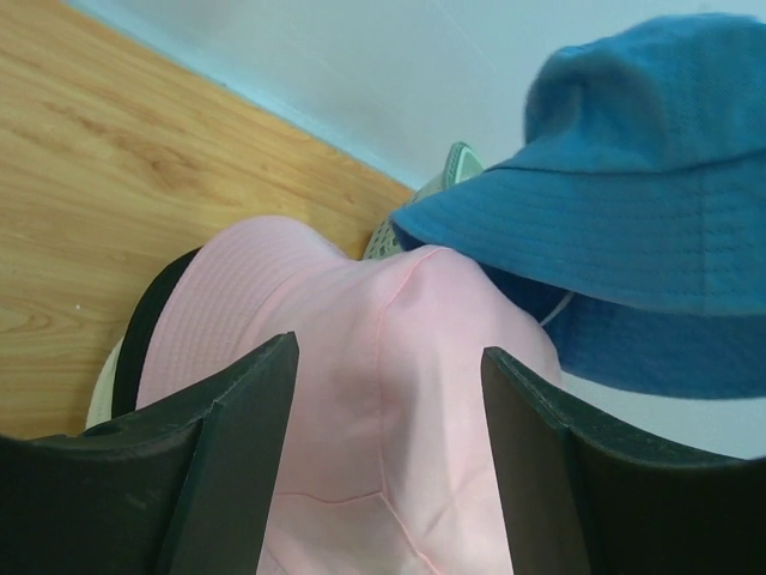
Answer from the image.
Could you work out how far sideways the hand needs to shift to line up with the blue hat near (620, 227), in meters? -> right: 0.088
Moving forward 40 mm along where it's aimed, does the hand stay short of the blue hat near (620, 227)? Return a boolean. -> true
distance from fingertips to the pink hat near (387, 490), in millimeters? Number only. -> 59
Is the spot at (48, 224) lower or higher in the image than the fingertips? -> higher
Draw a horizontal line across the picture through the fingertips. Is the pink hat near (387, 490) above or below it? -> below
